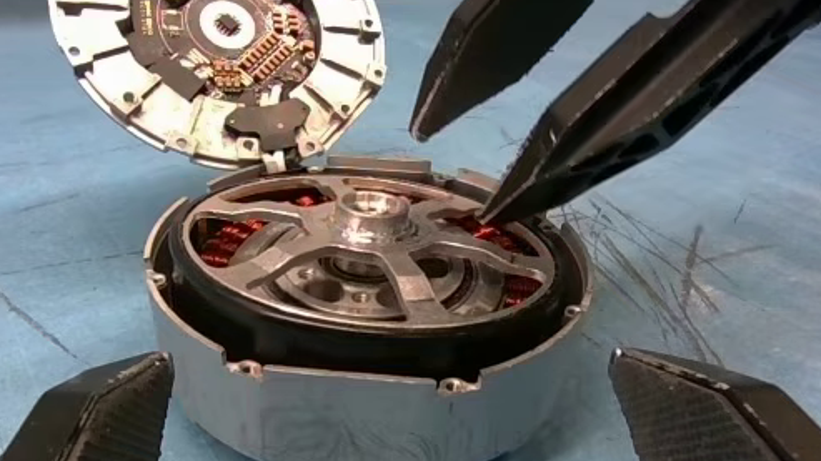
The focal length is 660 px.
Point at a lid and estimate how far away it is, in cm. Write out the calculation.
Pixel: (223, 32)
Endpoints: (59, 41), (383, 41)
Size in the image = 383 − 59 = 324 px
Real size ≈ 8.9 cm
Depth = focal length × real size ÷ size in the image = 660 × 8.9 ÷ 324 = 18.1 cm
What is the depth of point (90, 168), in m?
0.25
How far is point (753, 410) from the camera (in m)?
0.07
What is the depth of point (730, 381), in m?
0.08
